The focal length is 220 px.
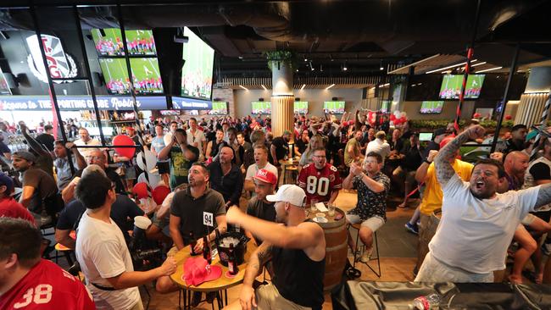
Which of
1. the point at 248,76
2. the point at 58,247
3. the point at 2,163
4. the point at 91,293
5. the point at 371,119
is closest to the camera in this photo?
the point at 91,293

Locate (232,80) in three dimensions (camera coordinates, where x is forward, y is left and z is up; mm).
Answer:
(14445, 2790, 4890)

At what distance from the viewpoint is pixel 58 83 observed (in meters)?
5.14

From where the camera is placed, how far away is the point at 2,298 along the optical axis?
1.18 meters

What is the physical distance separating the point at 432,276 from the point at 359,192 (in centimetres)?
142

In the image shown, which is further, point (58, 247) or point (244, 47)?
point (244, 47)

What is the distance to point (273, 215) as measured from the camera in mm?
2660

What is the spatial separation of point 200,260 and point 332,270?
5.38 feet

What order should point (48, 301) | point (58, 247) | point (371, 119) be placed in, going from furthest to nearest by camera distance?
point (371, 119), point (58, 247), point (48, 301)

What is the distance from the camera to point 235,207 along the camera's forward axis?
1.82 m

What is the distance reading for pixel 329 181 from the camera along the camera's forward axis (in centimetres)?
339

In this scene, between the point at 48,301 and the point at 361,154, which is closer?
the point at 48,301

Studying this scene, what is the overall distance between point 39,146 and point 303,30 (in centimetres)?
555

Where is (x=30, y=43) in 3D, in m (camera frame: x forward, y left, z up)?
(4.27, 4.71, 2.15)

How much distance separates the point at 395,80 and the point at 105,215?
14198 mm

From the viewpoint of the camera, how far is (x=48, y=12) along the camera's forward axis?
3.36 metres

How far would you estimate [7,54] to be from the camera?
5.45 metres

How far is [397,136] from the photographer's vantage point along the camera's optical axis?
6.32 meters

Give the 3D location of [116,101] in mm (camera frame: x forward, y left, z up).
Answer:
(4523, 3244, 1099)

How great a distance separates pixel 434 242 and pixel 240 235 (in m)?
1.86

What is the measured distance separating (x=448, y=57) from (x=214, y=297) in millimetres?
9409

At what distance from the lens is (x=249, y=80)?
1435 cm

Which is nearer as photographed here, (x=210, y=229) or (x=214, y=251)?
(x=214, y=251)
